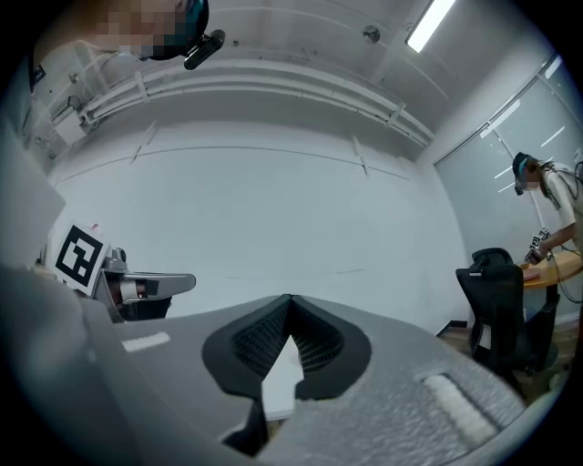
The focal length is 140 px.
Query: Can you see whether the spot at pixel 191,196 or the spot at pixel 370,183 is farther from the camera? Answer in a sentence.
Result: Between the spot at pixel 191,196 and the spot at pixel 370,183, the greater distance from the camera belongs to the spot at pixel 370,183.
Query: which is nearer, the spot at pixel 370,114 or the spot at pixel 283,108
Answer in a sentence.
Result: The nearer to the camera, of the spot at pixel 370,114 and the spot at pixel 283,108, is the spot at pixel 370,114.
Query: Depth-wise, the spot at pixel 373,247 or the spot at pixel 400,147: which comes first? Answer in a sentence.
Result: Of the spot at pixel 373,247 and the spot at pixel 400,147, the camera is closer to the spot at pixel 373,247.
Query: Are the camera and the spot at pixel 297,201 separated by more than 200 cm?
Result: No
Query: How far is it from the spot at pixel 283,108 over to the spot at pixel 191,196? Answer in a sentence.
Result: From the spot at pixel 283,108 to the spot at pixel 191,196 it is 151.1 cm.
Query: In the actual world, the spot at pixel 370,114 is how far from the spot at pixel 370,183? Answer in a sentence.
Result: The segment joining the spot at pixel 370,114 and the spot at pixel 370,183 has a length of 85.6 cm.
